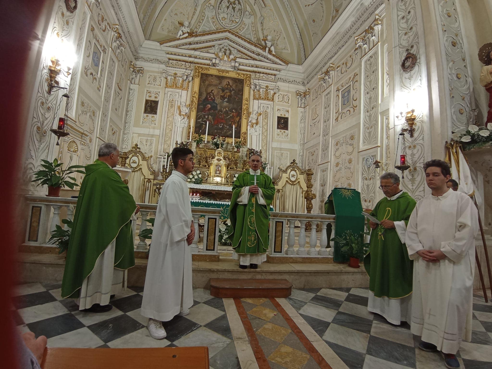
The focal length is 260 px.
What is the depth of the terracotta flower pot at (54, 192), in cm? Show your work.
Opposite edges: (47, 191), (60, 191)
Real size ~ 17.0 cm
Size in pixels = 60 - 47 = 13 px
Distance from the camera = focal length * real size / size in pixels = 260 * 17.0 / 13 = 340.0 cm
